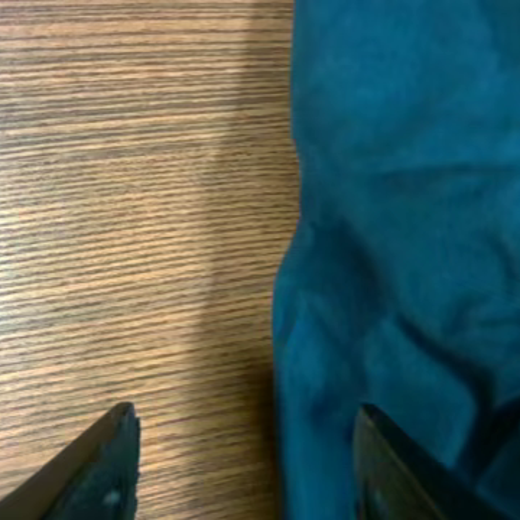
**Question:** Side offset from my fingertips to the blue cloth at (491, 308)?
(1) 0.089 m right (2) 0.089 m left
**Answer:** (1)

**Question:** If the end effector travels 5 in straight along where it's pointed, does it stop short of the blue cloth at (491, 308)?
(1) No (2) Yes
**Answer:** (1)

